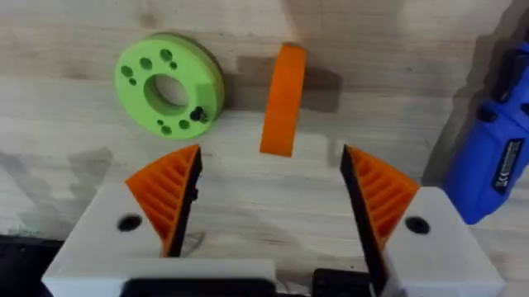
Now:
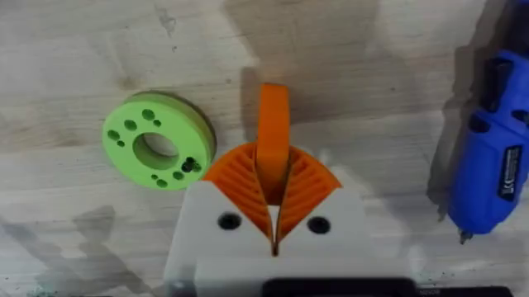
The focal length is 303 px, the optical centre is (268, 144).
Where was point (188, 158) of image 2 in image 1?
[198, 108]
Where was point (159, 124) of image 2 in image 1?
[174, 68]
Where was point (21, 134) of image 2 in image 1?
[30, 58]
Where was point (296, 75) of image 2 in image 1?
[318, 39]
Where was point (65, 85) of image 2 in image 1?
[84, 13]
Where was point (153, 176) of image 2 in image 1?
[159, 121]
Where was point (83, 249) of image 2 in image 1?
[74, 191]
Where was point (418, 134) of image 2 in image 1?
[425, 119]
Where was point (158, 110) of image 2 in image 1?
[176, 52]
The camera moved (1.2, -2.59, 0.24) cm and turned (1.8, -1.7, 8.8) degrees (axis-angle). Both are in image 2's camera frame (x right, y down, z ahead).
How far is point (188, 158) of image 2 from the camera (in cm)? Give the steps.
Same point in image 1: (198, 108)
Lens distortion: small
With the camera's turn undone = (198, 108) rotated by (-1.8, 1.7, -8.8) degrees = (204, 128)
Shift in y = 128 − 158 = -30 px
Pixels from centre = 128 − 144 = -16 px
Depth = (focal length × move down − pixels from centre × move ahead) ÷ shift = (303 × (-2.59) − (-16) × 0.24) ÷ (-30) = (-784.77 − (-3.84)) ÷ (-30) = -780.93 ÷ (-30) = 26.0 cm
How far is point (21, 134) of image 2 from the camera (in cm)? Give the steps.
Same point in image 1: (30, 58)
Lens distortion: small
With the camera's turn undone = (30, 58) rotated by (-1.8, 1.7, -8.8) degrees = (36, 106)
Shift in y = 106 − 134 = -28 px
Pixels from centre = 106 − 144 = -38 px
Depth = (focal length × move down − pixels from centre × move ahead) ÷ shift = (303 × (-2.59) − (-38) × 0.24) ÷ (-28) = (-784.77 − (-9.12)) ÷ (-28) = -775.65 ÷ (-28) = 27.7 cm
